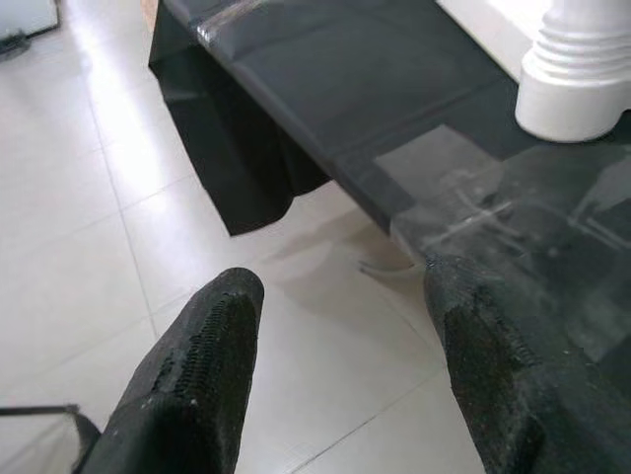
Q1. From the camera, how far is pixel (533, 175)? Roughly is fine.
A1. About 23 centimeters.

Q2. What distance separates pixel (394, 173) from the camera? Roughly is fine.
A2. About 26 centimeters.

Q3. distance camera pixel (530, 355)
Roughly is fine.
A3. About 6 centimeters.

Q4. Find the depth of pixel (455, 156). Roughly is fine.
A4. About 25 centimeters.

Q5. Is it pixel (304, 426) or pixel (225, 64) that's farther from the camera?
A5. Pixel (304, 426).

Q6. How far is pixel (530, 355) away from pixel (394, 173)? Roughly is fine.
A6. About 20 centimeters.

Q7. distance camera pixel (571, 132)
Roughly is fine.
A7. About 24 centimeters.

